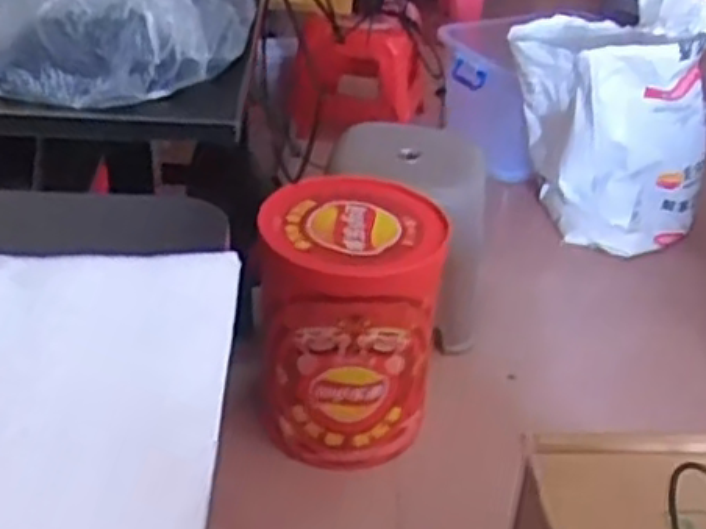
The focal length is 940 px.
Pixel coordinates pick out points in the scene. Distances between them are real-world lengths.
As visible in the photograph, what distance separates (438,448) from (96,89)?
1010mm

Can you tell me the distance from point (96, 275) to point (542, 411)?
140.5cm

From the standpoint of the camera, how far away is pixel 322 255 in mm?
1267

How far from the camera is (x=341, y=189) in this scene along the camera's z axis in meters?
1.420

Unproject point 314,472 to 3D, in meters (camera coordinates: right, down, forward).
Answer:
(-0.055, 0.308, 1.406)

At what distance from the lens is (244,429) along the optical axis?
1458 mm

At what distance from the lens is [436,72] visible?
7.966 feet

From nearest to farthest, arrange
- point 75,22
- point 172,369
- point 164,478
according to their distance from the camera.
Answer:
point 164,478 < point 172,369 < point 75,22

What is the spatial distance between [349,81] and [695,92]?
1.134 m

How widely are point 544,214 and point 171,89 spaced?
5.398 ft

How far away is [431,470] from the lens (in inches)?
57.56

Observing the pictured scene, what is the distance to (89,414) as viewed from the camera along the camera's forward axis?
38.0 centimetres

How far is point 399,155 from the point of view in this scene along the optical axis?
1743 millimetres

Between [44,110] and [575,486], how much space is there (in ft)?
1.599

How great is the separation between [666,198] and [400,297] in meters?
1.006

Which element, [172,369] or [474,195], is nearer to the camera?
[172,369]

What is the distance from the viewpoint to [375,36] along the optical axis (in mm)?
2328

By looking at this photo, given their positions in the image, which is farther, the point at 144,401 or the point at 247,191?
the point at 247,191

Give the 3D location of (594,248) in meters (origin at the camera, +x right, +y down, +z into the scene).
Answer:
(0.531, -0.035, 2.034)

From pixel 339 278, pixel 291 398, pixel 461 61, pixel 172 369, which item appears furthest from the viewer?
pixel 461 61

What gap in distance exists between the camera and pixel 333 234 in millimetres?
1342

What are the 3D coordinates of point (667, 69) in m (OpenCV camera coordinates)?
(0.614, -0.382, 1.792)

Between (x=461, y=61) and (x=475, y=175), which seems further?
(x=461, y=61)
